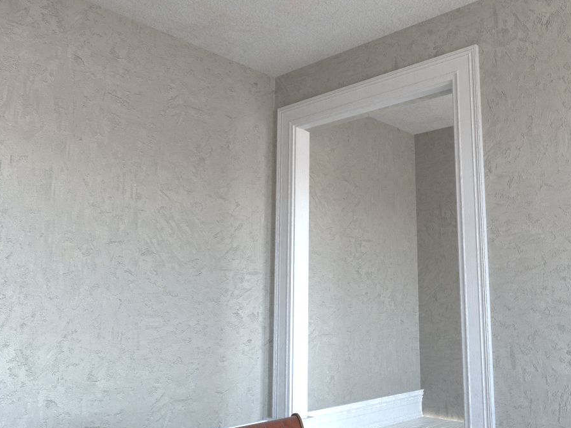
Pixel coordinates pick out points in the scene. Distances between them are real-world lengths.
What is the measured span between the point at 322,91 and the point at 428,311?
3022 millimetres

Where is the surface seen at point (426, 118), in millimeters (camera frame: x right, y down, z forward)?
(1580, -1075, 6266)

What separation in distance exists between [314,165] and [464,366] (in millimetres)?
2586

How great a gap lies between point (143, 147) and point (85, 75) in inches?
24.2

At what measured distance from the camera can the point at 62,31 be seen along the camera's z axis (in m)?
3.88

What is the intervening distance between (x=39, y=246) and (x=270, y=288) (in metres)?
1.97

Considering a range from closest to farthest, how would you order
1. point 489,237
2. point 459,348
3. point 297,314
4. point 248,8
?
point 489,237 → point 248,8 → point 297,314 → point 459,348

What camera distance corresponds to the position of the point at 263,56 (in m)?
4.83

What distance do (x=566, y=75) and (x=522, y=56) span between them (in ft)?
1.08

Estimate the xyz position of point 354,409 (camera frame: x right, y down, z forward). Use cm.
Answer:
(67, 190, 551)

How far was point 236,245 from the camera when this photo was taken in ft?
15.5

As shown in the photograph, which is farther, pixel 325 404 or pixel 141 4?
pixel 325 404

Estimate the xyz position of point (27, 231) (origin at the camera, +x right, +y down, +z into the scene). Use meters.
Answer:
(-1.58, 0.11, 3.59)

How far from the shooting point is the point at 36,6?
12.4ft

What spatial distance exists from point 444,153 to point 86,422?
4673mm

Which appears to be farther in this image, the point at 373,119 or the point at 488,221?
the point at 373,119

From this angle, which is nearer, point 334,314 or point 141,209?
point 141,209

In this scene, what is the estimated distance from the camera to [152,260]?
13.7 feet

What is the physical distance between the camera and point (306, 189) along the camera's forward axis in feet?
16.3

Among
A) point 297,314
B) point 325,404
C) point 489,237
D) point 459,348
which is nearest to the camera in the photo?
point 489,237

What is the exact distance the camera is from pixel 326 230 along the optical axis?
218 inches

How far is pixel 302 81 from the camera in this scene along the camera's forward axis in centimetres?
498

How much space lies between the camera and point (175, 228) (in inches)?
171
